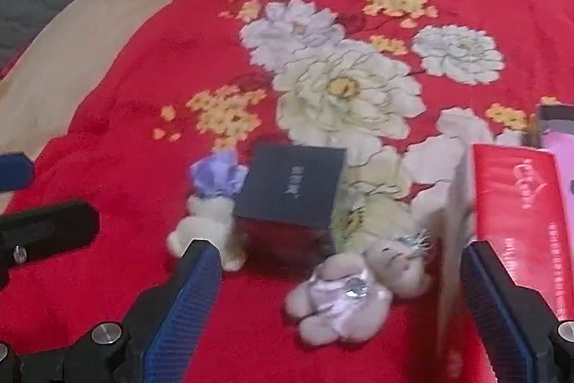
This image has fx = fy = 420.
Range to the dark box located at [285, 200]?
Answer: about 29.9 cm
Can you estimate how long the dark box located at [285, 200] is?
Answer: about 10.5 cm
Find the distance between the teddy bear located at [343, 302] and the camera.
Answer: about 28.0 cm
